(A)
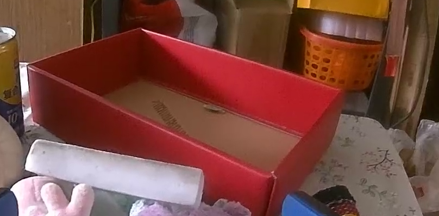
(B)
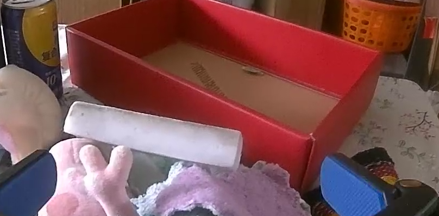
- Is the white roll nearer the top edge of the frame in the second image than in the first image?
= yes
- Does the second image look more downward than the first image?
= yes
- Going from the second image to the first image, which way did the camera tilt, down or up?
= up
